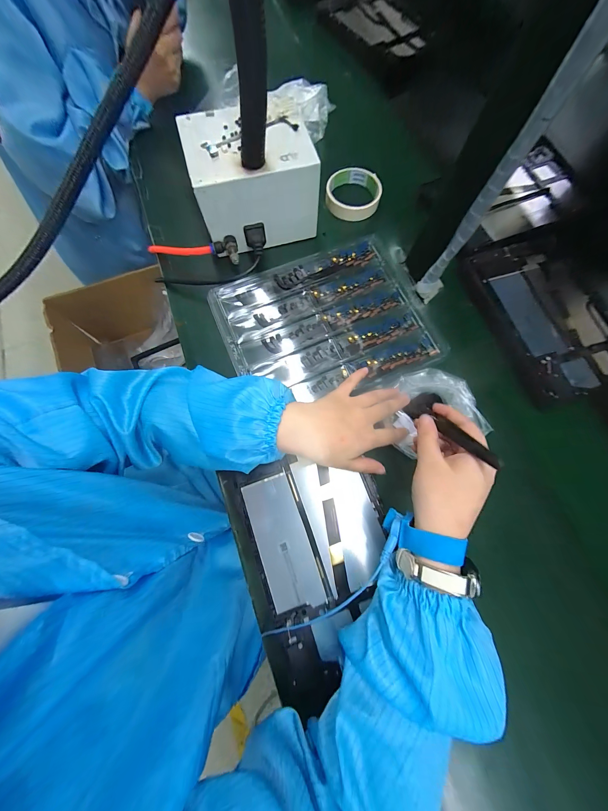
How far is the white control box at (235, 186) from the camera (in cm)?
36.8
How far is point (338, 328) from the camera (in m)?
0.356
